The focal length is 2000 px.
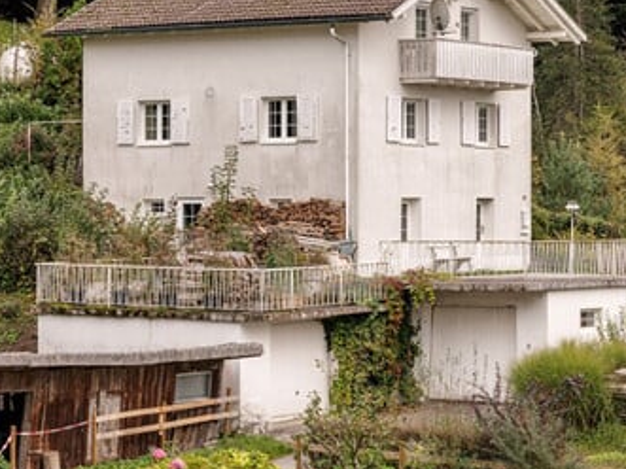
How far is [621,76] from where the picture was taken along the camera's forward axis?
72161 millimetres

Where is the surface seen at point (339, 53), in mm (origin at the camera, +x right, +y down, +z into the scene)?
(539, -3677, 40808)

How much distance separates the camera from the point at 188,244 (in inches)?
1575

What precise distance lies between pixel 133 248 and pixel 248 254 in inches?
88.6

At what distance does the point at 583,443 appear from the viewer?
110 ft

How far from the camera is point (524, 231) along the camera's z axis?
46.4 meters

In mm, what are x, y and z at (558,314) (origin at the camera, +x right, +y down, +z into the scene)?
(4690, 1534, 38163)

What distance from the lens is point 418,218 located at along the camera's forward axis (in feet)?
140

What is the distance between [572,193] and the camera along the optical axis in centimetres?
5618

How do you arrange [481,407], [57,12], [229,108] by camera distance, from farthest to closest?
1. [57,12]
2. [229,108]
3. [481,407]

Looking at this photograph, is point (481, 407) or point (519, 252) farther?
point (519, 252)

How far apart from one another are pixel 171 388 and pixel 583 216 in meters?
24.2

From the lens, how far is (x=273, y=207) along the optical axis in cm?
4131

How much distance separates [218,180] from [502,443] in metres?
19.1

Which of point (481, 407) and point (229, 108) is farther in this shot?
point (229, 108)

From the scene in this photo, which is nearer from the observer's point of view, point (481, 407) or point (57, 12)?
point (481, 407)

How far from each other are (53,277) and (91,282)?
2.68 feet

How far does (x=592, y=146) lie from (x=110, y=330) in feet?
103

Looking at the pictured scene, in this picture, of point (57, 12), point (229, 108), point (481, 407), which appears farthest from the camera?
point (57, 12)

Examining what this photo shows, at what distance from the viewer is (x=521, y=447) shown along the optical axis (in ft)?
78.4

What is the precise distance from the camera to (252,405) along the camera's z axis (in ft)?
112

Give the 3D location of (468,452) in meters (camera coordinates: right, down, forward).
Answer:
(1.96, 2.76, 25.29)

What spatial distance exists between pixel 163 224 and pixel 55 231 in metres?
2.59
